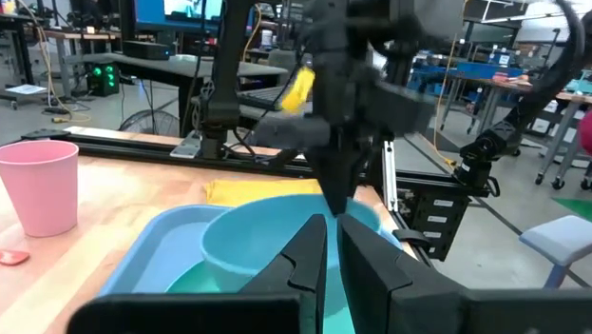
pixel 469,223 z-depth = 2.3 meters
camera range to pixel 496,101 = 3.7 meters
pixel 157,210 distance to camera = 0.5 meters
distance from camera to pixel 96,72 = 4.2 meters
